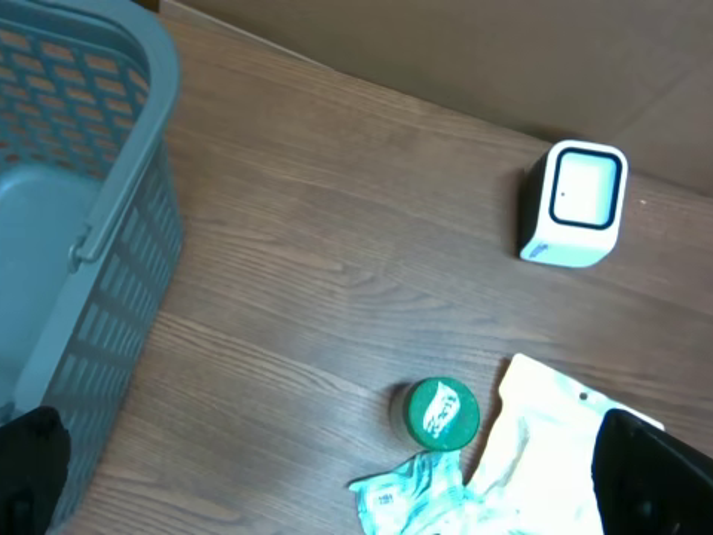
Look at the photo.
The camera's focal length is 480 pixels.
Checking: how far is the scanner at <574, 204> from my camera right now?
Relative to the camera, the scanner at <574, 204> sits at a depth of 54.4 cm.
So how far away from us is the spot at pixel <501, 339> in this picture?
The spot at pixel <501, 339> lies at roughly 56.0 cm from the camera.
In this photo, does the spot at pixel <655, 128> lie less than 100 cm from the point the shot was taken from?
Yes
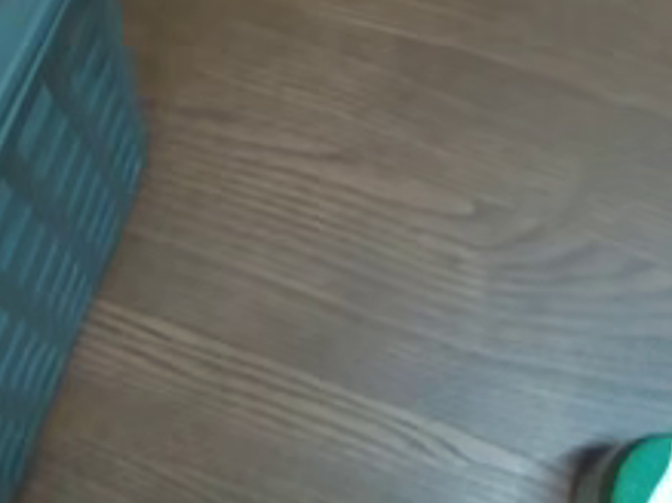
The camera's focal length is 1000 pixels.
Checking: how far is the spot at pixel <477, 26> from my camera right now?
Relative to the camera, the spot at pixel <477, 26> sits at a depth of 58.6 cm.
So how far away from us is the spot at pixel <93, 424> in this picture?
The spot at pixel <93, 424> lies at roughly 53.1 cm from the camera.
In this photo, does the spot at pixel <520, 467> lie less than 21 cm from the point the shot was taken from?
No
